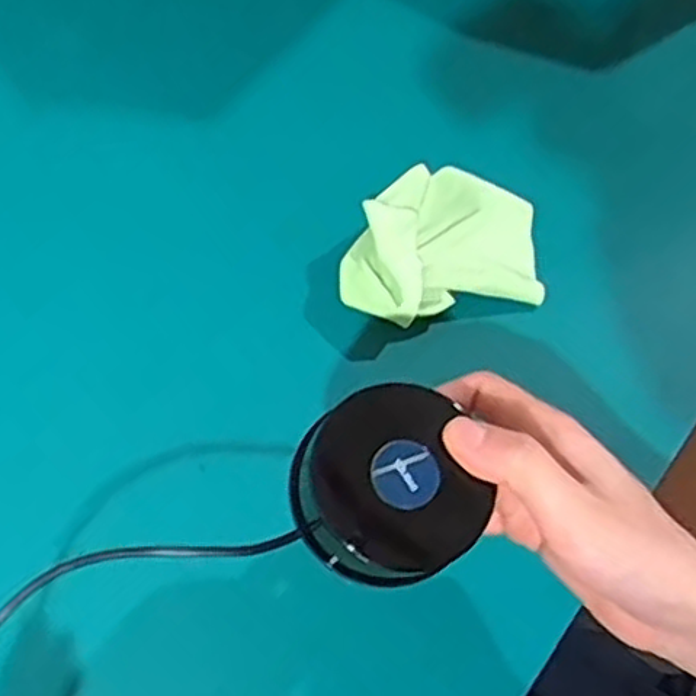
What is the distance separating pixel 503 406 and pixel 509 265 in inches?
5.46

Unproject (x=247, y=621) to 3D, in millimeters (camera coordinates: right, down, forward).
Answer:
(-47, 128, 410)

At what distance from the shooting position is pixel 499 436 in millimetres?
317

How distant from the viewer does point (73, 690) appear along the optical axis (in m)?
0.386

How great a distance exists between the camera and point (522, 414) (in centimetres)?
35.4

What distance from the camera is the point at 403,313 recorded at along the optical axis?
1.487 feet

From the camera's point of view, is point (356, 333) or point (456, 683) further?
point (356, 333)

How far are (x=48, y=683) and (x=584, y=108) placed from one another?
41.7 centimetres

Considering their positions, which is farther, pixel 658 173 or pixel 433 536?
pixel 658 173

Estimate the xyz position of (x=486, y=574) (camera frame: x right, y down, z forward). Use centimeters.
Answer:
(6.3, 10.4, 40.7)

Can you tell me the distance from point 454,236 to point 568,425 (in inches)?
6.24

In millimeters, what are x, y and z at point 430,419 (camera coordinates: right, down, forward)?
(30, 26, 328)

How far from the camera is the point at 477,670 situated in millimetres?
405

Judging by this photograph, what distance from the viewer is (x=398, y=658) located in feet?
1.342

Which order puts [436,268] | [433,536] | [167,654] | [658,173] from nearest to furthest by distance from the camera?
[433,536] → [167,654] → [436,268] → [658,173]

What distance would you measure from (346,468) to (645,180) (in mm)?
313

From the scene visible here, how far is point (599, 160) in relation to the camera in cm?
53.7

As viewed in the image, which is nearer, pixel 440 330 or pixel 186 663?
pixel 186 663

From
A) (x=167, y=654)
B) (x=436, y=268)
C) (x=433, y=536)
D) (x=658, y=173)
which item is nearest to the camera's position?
(x=433, y=536)

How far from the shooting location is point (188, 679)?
39.7cm

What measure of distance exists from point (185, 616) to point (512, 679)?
0.499 feet

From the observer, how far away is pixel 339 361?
1.530ft
